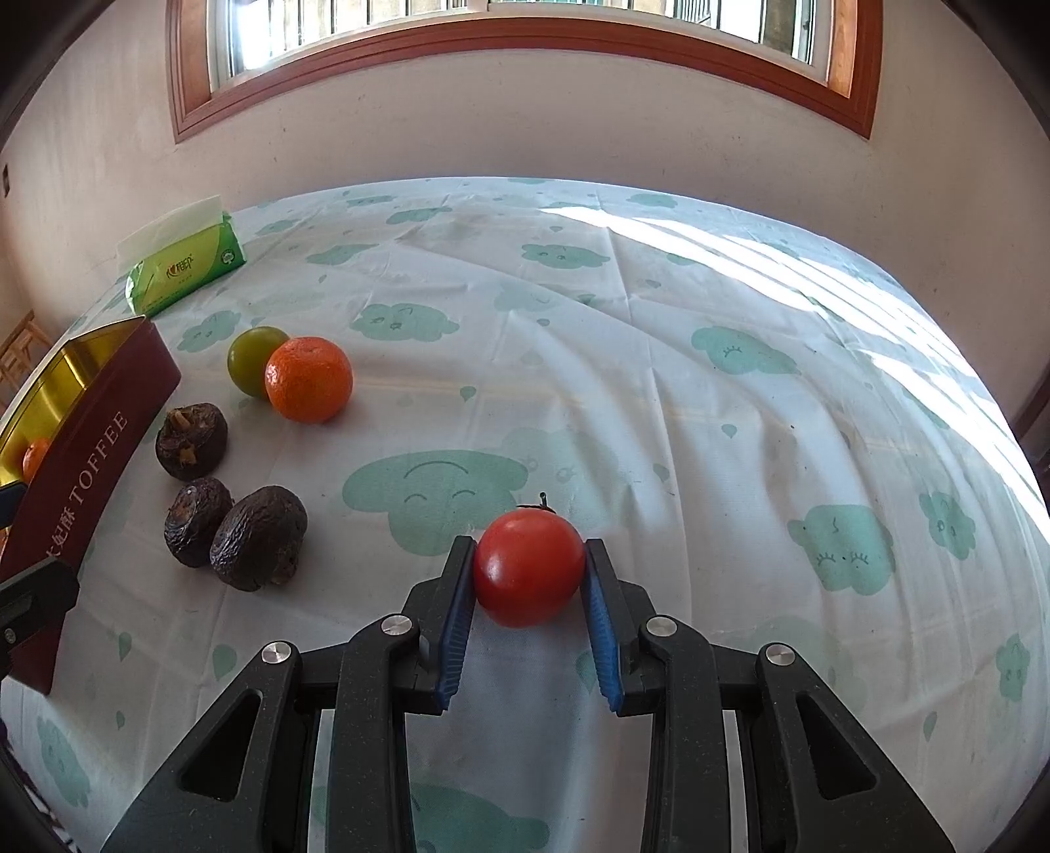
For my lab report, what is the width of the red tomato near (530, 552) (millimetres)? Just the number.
32

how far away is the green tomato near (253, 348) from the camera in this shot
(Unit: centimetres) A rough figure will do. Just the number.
16

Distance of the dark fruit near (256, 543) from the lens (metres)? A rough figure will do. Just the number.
0.10

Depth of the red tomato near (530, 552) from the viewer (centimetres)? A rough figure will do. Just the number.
10

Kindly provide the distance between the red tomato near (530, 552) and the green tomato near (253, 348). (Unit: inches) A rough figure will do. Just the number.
6

